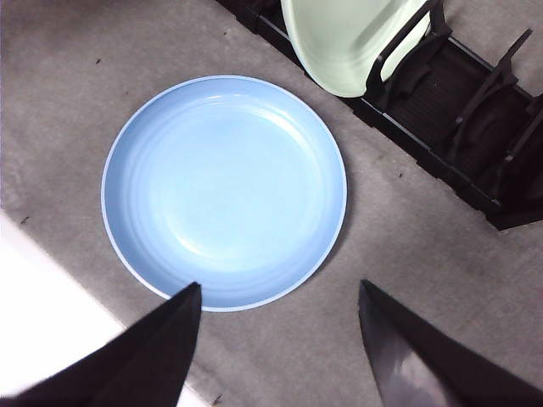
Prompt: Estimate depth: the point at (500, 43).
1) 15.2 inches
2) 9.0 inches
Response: 1

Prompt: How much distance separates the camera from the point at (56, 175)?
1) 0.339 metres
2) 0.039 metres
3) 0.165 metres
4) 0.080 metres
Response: 1

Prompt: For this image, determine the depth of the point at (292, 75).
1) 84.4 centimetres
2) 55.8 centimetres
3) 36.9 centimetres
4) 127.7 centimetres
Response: 3

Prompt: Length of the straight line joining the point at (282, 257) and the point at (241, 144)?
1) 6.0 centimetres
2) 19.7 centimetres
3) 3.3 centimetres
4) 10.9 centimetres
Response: 4

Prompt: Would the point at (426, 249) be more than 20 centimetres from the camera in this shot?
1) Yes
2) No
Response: 1

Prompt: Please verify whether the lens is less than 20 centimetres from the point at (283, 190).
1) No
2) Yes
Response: 1

